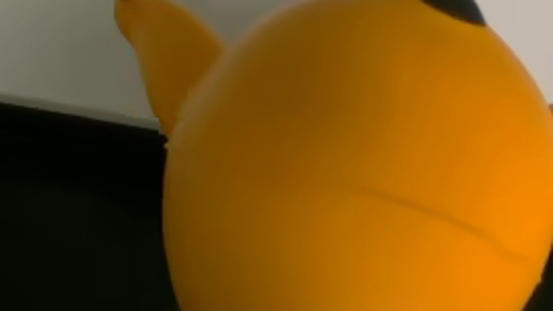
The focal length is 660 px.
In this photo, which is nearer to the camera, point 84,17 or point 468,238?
point 468,238

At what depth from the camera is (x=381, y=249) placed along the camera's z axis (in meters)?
0.067

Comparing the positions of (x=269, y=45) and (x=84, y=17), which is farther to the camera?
(x=84, y=17)

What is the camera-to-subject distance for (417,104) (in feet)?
0.229

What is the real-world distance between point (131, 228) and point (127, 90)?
102 millimetres

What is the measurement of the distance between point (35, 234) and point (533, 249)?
270 mm

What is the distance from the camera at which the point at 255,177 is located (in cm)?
7.0

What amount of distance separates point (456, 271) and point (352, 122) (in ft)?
0.061

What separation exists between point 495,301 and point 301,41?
3.5 cm

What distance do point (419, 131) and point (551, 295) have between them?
0.826 feet

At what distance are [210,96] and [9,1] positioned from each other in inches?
7.07

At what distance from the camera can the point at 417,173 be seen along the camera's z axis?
0.068m

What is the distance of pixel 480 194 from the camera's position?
0.069 metres

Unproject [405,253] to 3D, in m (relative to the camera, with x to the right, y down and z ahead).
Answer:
(0.013, 0.010, 0.067)

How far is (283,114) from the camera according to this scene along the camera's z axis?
7.1 centimetres

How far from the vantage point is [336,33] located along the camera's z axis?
74 millimetres

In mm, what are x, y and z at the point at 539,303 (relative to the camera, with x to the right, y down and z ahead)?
(115, 64, 288)

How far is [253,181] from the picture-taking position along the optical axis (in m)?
0.070

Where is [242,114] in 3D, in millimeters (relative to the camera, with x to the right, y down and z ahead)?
(-4, -5, 73)

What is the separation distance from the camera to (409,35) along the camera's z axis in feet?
0.242
